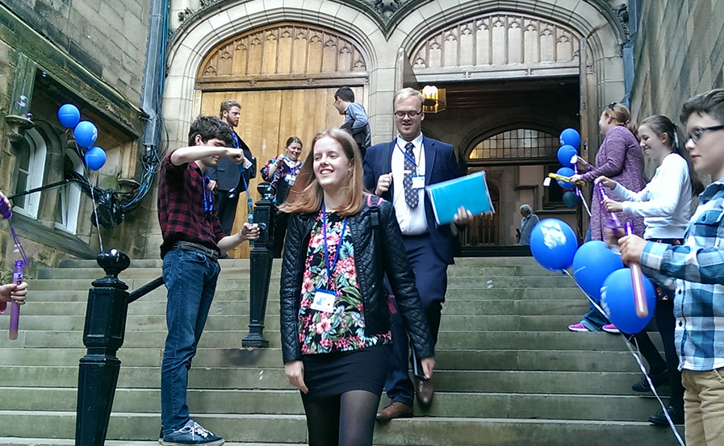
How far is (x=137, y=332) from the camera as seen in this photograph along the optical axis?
586 cm

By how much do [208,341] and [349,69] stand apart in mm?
6387

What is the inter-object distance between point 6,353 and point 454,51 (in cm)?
750

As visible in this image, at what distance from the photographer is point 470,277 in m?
7.01

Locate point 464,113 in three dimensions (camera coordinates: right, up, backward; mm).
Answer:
(2157, 2301, -15436)

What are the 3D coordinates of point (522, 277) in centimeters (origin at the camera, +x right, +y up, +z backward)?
(155, -52, -702)

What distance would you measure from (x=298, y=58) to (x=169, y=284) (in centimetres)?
781

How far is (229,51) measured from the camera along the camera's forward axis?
1155cm

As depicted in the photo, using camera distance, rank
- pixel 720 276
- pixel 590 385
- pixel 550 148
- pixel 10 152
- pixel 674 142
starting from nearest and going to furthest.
pixel 720 276, pixel 674 142, pixel 590 385, pixel 10 152, pixel 550 148

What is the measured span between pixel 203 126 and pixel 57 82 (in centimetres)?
553

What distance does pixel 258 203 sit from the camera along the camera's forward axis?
556cm

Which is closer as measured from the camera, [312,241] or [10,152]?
[312,241]

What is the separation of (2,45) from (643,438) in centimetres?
749

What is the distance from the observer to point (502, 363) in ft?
15.4

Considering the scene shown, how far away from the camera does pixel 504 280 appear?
6.94m

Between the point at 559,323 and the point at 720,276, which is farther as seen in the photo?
the point at 559,323

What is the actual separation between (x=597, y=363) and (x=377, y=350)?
254 cm

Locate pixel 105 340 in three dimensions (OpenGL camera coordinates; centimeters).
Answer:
(-124, -57, -357)

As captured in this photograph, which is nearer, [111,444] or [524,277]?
[111,444]

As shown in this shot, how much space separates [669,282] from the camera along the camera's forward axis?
218cm

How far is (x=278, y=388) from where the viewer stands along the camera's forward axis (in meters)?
4.63

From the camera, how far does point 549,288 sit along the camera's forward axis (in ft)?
21.5

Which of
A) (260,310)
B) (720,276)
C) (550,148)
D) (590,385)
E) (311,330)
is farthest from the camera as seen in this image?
(550,148)
